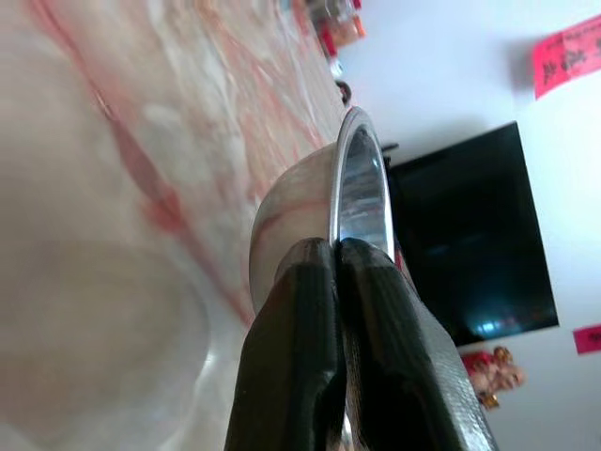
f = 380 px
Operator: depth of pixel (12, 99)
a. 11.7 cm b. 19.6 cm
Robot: a
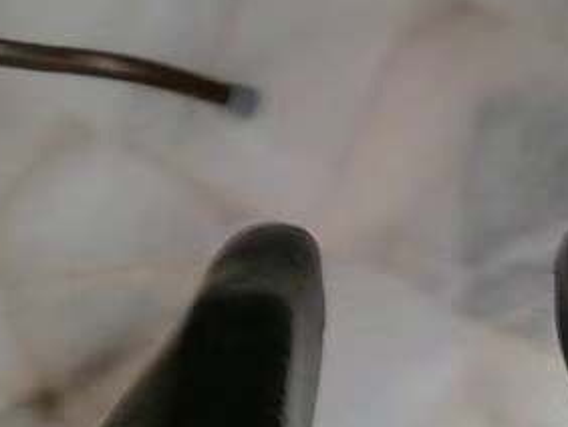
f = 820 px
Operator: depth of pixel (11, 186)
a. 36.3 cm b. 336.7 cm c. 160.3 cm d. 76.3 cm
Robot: d
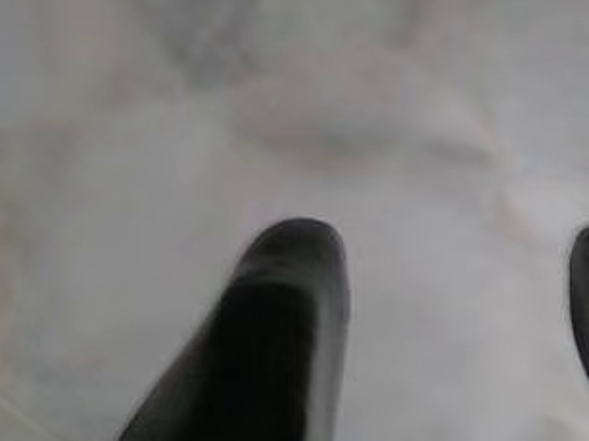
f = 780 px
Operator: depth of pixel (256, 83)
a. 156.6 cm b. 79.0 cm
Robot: b
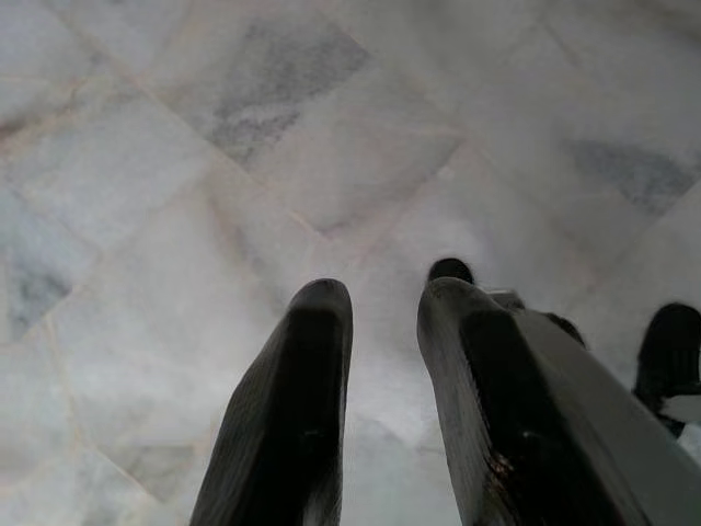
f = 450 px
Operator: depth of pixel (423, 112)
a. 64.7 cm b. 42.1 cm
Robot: a
